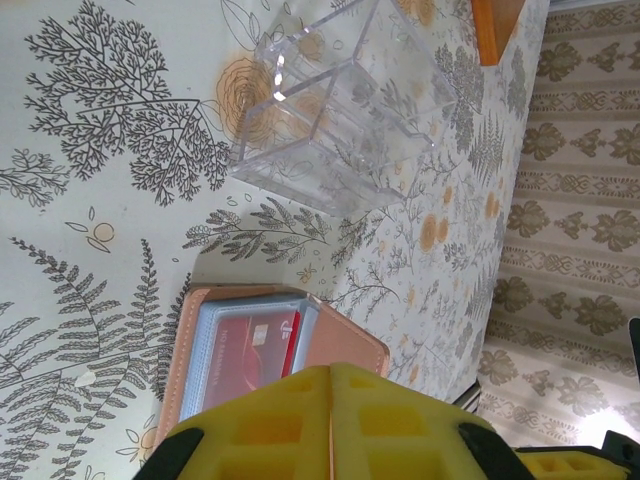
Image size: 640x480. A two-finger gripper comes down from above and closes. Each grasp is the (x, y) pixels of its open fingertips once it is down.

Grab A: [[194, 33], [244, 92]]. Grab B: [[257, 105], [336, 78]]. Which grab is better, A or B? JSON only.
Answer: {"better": "B", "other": "misses"}

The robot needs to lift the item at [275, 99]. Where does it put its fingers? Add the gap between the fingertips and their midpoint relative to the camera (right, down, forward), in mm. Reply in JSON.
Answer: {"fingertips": [[300, 37], [307, 113]], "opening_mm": 36, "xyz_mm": [-10, -84, 199]}

